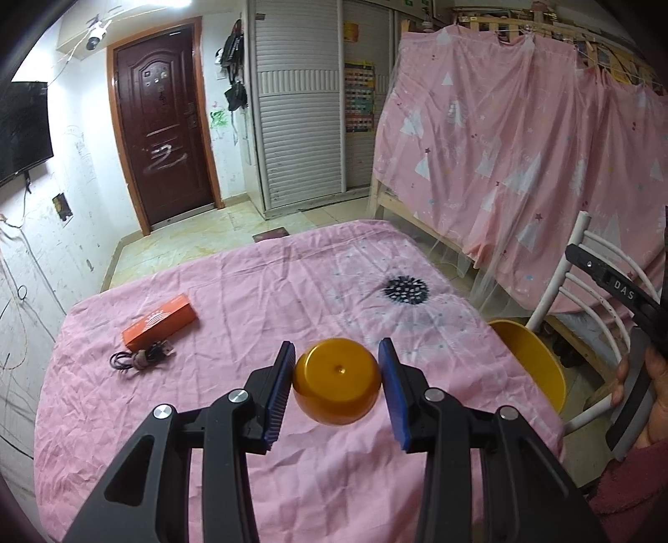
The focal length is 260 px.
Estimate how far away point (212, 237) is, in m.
1.902
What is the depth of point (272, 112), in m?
1.547
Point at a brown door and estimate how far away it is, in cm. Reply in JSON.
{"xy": [160, 150], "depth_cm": 175.2}
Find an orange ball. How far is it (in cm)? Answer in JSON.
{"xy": [336, 387], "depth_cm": 9.6}
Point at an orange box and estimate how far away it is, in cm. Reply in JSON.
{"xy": [160, 321], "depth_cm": 22.4}
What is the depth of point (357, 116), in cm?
191.5
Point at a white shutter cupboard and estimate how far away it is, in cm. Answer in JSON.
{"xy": [301, 117], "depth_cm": 167.0}
